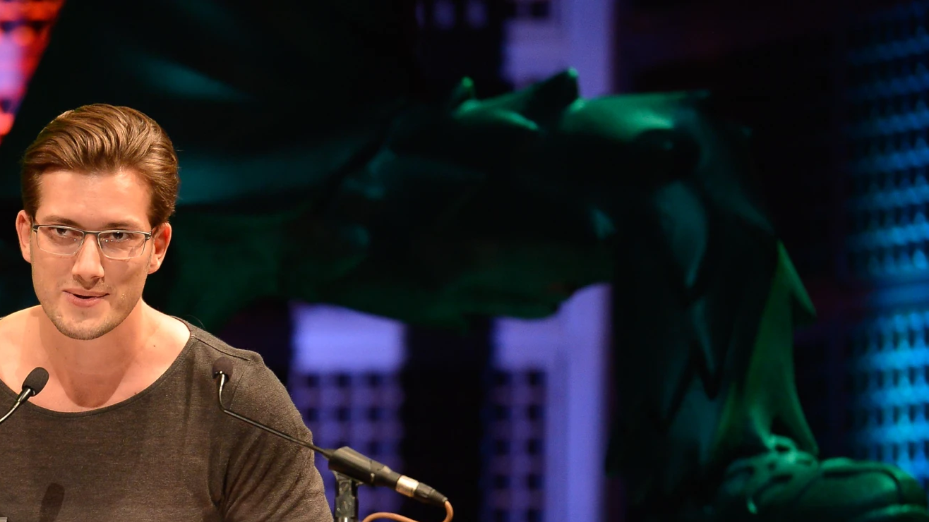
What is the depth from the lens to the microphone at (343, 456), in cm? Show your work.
Opposite edges: (217, 380), (445, 506)
Real size across the view ~ 26.2 cm
Size in pixels = sqrt((445 - 217)**2 + (506 - 380)**2) = 260 px
Focal length ~ 11220 px
Distance = focal length * real size / size in pixels = 11220 * 26.2 / 260 = 1130.6 cm
